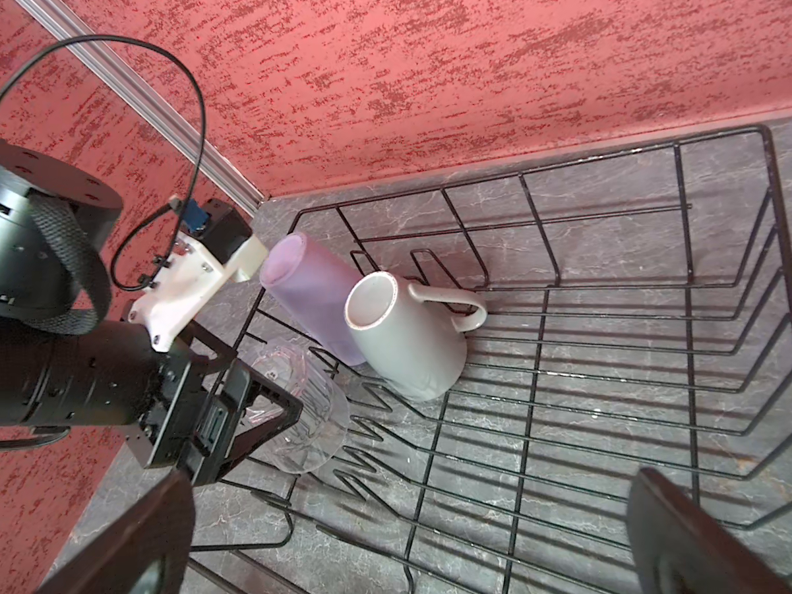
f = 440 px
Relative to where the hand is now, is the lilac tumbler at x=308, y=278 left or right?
Left
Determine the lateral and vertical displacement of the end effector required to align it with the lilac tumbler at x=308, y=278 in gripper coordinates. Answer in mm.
91 mm left, 118 mm down
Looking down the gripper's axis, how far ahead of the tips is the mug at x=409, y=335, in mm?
227 mm
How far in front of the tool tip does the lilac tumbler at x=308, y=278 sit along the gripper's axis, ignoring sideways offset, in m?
0.290 m
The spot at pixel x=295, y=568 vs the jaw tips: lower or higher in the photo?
Lower
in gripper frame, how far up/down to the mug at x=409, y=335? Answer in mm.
131 mm down
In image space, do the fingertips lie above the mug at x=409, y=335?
No
